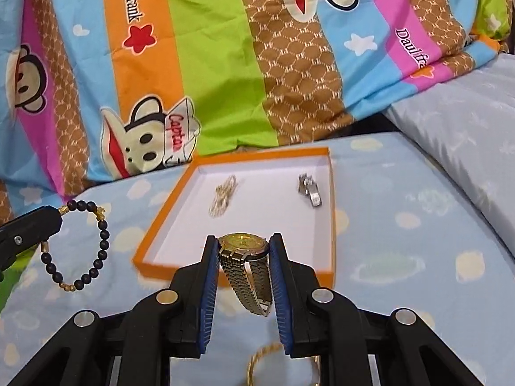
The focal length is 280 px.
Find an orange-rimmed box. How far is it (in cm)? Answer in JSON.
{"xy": [266, 206], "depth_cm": 34.4}
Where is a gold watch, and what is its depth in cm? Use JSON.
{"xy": [244, 252], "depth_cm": 11.8}
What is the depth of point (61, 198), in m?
0.565
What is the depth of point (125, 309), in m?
0.256
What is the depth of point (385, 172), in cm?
33.8
